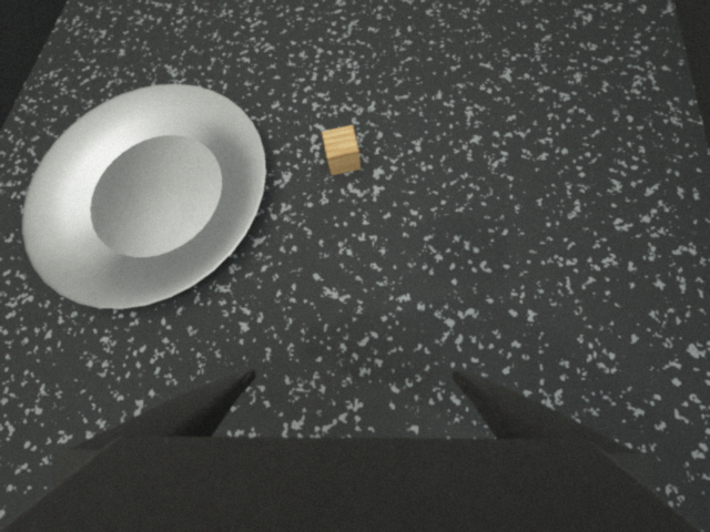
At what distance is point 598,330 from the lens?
0.236 m

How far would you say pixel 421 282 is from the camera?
257 mm

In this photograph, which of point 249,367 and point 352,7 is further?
point 352,7

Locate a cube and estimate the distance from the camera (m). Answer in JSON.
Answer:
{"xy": [342, 150], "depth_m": 0.265}

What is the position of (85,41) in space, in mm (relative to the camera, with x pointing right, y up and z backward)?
(-345, 288, -372)

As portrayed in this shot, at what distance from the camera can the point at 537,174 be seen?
0.277 metres

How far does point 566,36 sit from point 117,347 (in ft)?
1.827

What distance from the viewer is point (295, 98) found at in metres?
0.323

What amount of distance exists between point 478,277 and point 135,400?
31.4 centimetres

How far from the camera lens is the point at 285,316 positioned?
0.258 metres

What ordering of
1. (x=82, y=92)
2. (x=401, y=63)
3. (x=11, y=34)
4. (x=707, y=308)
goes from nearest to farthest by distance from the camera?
(x=707, y=308) → (x=401, y=63) → (x=82, y=92) → (x=11, y=34)

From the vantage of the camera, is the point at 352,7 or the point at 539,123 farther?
the point at 352,7

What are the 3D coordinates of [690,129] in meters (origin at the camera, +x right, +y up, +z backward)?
(0.322, 0.132, -0.278)

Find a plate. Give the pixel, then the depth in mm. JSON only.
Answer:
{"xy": [143, 196], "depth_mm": 297}

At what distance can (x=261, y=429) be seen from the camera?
23.4 centimetres

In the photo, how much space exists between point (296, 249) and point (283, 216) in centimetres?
3.8

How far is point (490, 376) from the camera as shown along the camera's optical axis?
23.3 centimetres

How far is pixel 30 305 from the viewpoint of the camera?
0.278 metres

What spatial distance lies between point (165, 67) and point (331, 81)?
206mm
